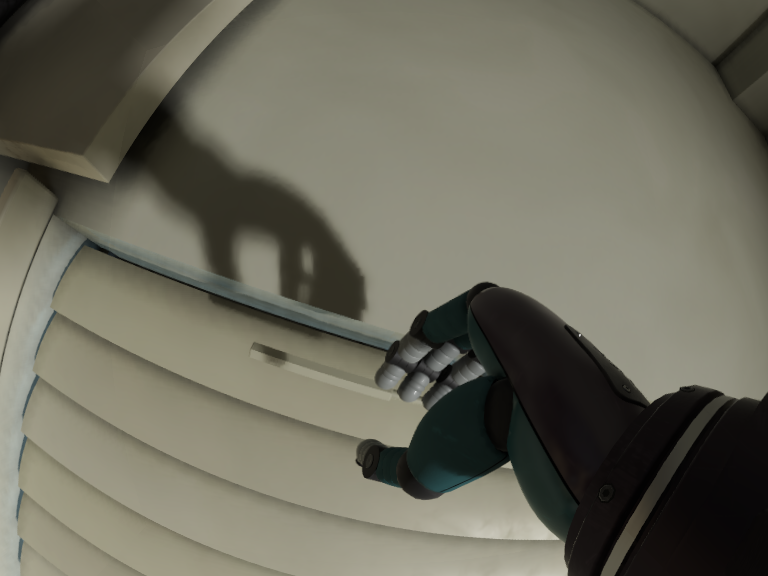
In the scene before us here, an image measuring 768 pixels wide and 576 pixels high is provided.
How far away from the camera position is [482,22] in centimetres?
43.1

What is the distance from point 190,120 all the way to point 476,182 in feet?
1.044

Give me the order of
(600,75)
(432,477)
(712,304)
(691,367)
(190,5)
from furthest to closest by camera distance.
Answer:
(600,75) > (712,304) > (691,367) > (190,5) > (432,477)

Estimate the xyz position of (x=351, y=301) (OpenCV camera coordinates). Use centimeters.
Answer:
(-2.7, 1.1, 29.2)

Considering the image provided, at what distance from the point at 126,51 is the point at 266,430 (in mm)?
413

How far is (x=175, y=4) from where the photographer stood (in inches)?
10.22

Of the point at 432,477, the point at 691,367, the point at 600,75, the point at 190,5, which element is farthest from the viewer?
the point at 600,75

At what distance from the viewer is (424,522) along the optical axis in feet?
0.934

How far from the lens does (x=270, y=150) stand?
1.043ft

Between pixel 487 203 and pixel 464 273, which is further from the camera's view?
pixel 487 203

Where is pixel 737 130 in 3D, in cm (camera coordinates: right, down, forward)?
(102.4, -45.6, 56.8)

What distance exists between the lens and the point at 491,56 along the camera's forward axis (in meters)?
0.406

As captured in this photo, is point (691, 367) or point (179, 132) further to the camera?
point (691, 367)

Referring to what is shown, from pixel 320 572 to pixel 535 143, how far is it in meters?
0.522

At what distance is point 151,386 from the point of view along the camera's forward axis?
0.286 metres

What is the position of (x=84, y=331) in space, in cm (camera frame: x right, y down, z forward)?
(-33.4, 4.9, 29.0)

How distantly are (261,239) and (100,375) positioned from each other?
0.231m

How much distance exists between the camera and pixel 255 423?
0.974 ft

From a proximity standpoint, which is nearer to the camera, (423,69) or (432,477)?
(432,477)

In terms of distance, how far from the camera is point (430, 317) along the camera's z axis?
0.549 ft

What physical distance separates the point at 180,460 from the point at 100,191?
294 millimetres

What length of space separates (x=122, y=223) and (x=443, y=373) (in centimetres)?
32.5

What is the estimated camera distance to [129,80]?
0.226 metres
